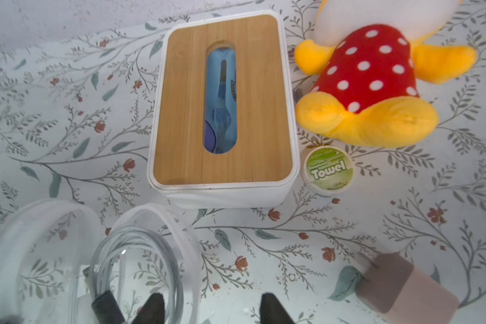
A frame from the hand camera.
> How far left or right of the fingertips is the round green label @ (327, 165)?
right by 110 millimeters
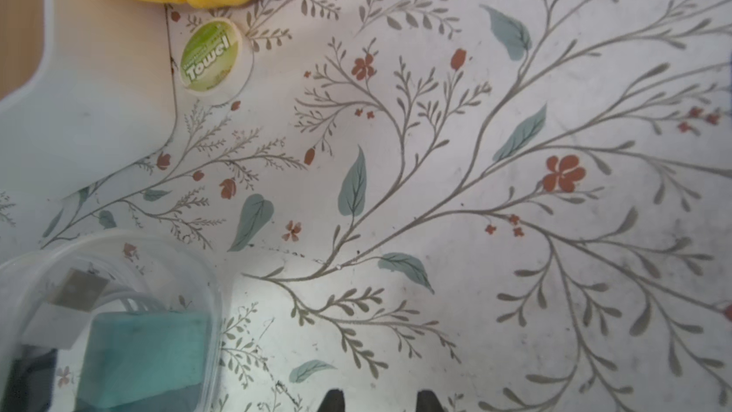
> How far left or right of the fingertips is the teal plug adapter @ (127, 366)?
left by 109 millimeters
